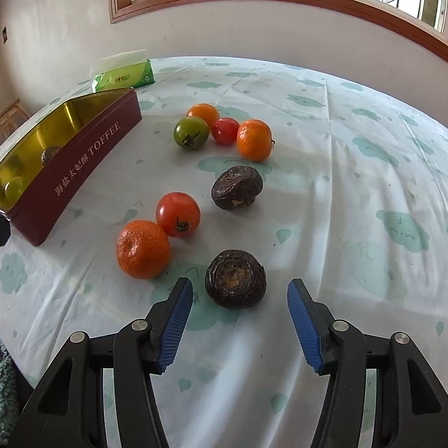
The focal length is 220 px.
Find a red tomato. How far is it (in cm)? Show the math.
Pixel: (177, 214)
Edge pixels: (155, 214), (200, 214)
Apparent span = 200 − 155 = 45 px
Actual span ≈ 3.1 cm
Distance = focal length × actual span ÷ apparent span = 220 × 3.1 ÷ 45 = 15.2 cm
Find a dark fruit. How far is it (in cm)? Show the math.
Pixel: (234, 280)
Edge pixels: (205, 279), (265, 279)
Apparent span = 265 − 205 = 60 px
Actual span ≈ 3.5 cm
Distance = focal length × actual span ÷ apparent span = 220 × 3.5 ÷ 60 = 12.8 cm
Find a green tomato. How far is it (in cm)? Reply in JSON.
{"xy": [191, 131], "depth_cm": 19.7}
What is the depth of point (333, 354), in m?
0.06
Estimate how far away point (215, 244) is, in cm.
15.6
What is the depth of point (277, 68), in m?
0.43
